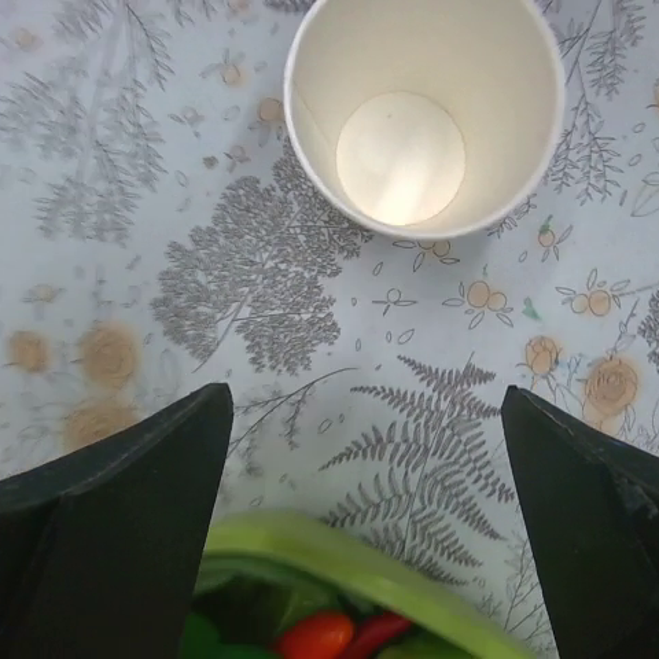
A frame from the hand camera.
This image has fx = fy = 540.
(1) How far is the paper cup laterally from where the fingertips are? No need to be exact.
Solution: 25 mm to the right
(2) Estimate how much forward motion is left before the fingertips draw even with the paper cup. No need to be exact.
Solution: 166 mm
